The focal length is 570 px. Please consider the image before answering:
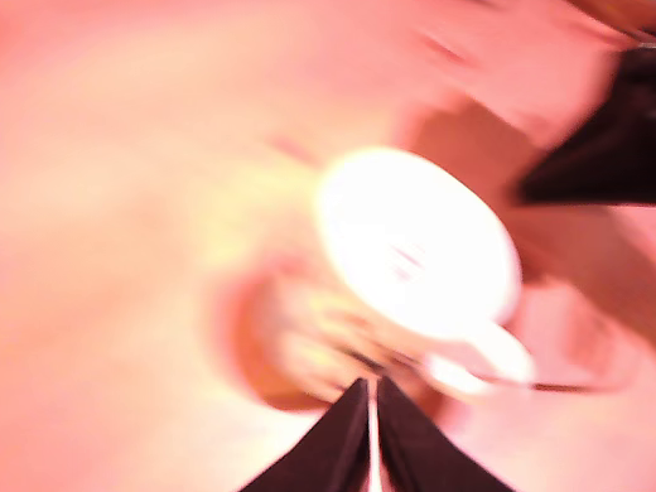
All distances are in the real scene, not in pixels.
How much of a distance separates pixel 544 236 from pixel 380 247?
17.6 centimetres

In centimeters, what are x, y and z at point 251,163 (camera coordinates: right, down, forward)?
(-3.8, -4.1, 29.0)

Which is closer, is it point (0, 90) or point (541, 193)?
point (0, 90)

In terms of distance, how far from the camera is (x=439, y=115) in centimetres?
34.9

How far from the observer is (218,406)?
0.233m

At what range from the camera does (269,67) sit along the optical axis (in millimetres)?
321

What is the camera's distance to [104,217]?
0.831 feet

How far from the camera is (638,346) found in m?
0.315

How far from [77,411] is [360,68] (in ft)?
0.785

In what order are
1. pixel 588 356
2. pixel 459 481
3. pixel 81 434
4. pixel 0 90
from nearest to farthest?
1. pixel 459 481
2. pixel 81 434
3. pixel 0 90
4. pixel 588 356

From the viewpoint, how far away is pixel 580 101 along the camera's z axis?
1.323 feet

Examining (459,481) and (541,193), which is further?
(541,193)

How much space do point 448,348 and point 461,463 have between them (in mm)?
108

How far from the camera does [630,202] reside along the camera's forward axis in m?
0.286

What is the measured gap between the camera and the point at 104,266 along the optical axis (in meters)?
0.244

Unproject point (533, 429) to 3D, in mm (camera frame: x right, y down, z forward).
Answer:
(100, 90, 272)

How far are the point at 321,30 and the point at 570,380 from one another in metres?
0.244

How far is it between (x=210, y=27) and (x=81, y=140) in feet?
0.331

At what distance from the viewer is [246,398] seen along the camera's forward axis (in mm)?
238

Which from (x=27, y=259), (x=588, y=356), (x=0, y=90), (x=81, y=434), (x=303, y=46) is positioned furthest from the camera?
(x=303, y=46)

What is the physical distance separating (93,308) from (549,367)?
22.0 centimetres

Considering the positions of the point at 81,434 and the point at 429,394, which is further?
the point at 429,394

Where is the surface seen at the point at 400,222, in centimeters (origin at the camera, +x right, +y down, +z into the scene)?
(2.6, -0.8, 20.2)
